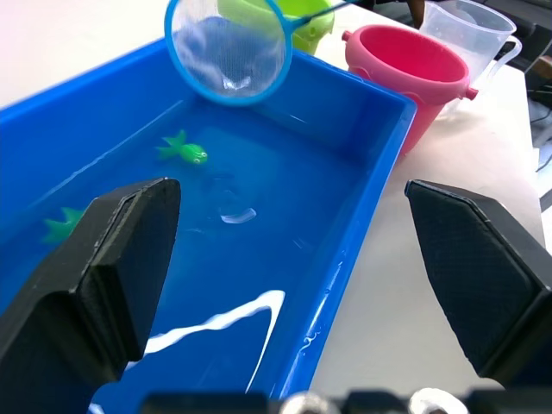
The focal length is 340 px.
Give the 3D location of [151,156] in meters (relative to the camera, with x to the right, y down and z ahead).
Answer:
(-0.091, -0.036, 0.249)

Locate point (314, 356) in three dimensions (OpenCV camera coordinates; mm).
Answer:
(14, 55, 124)

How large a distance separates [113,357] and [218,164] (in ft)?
0.673

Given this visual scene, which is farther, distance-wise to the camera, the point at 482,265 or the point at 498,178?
the point at 498,178

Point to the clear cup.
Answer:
[473, 36]

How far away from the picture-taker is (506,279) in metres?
0.061

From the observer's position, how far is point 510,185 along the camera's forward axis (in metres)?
0.371

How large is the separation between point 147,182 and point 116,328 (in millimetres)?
33

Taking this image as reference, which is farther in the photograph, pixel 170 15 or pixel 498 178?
pixel 498 178

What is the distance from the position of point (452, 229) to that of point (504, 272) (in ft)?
0.056

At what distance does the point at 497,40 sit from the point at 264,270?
360mm

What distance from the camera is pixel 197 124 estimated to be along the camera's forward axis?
283 mm

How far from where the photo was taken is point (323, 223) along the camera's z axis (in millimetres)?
244

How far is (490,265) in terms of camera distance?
0.065 m

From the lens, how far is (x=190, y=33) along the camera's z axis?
200mm

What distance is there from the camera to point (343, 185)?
0.280 metres

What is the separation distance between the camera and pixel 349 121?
0.956 ft

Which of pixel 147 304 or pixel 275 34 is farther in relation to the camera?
pixel 275 34
